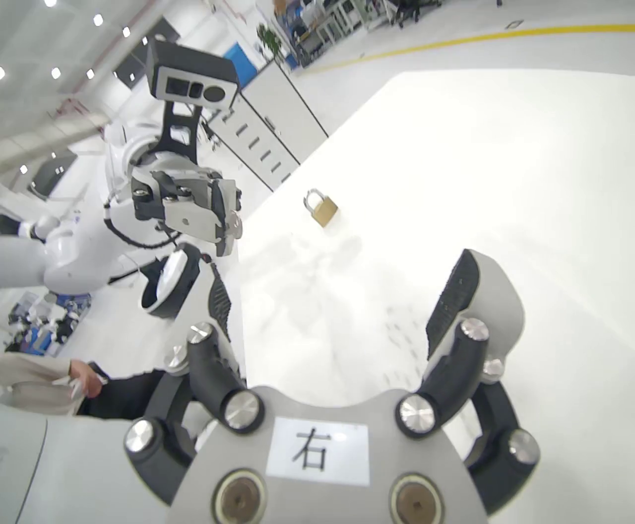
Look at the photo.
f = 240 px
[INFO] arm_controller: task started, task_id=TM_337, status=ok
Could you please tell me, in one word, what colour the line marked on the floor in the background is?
Yellow
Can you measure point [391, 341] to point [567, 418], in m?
0.126 m
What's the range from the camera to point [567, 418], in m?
0.127 m
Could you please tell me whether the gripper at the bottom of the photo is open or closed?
The gripper is open.
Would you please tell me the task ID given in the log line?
It is TM_337.
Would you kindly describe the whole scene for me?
A gripper reaches over a white tabletop where a small padlock is resting, with another robot arm to the left. Behind the table are a white cabinet and a bright, open indoor space with a plant and some desks. Part of a person, including a hand, is visible at the lower left.
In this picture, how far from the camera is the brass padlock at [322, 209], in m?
0.400 m
